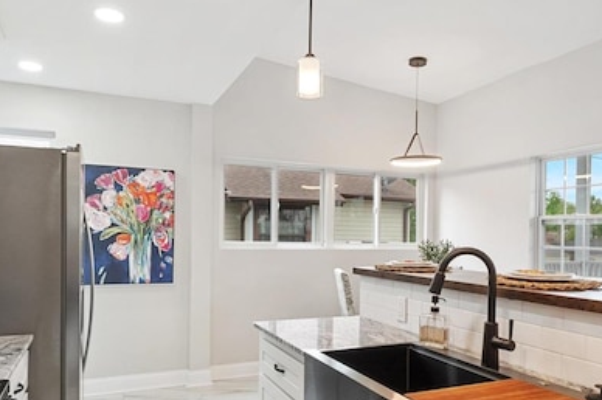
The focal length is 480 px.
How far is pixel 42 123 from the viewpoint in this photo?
4036 mm

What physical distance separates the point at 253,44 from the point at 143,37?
0.69m

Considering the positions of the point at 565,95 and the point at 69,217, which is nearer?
the point at 69,217

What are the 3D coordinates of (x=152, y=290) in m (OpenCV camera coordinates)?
(-1.34, 0.83, 4.29)

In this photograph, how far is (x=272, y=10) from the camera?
279 centimetres

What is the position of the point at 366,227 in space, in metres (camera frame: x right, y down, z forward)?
(0.76, 0.33, 5.55)

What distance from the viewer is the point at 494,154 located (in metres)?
5.23

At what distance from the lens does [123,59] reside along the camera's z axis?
3488 mm

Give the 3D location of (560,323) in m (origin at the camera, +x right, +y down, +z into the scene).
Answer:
(0.83, 0.40, 1.53)

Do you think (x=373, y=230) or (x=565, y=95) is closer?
(x=565, y=95)

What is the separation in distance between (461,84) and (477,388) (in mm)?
4538

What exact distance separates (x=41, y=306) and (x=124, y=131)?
2.39m

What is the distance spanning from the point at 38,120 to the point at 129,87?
0.79m

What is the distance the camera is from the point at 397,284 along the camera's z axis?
242 cm

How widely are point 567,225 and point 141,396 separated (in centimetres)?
422

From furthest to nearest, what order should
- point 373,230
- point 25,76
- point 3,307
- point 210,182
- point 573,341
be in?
1. point 373,230
2. point 210,182
3. point 25,76
4. point 3,307
5. point 573,341

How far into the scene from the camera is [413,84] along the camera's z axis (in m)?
5.45

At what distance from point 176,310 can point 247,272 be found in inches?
30.9

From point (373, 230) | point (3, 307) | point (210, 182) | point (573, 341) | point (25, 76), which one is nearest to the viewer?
point (573, 341)

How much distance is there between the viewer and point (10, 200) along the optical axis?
2.21 m

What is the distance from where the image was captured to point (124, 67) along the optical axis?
3.63 metres

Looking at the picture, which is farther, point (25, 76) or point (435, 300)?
point (25, 76)

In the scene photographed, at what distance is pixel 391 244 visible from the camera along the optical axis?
5.66 meters
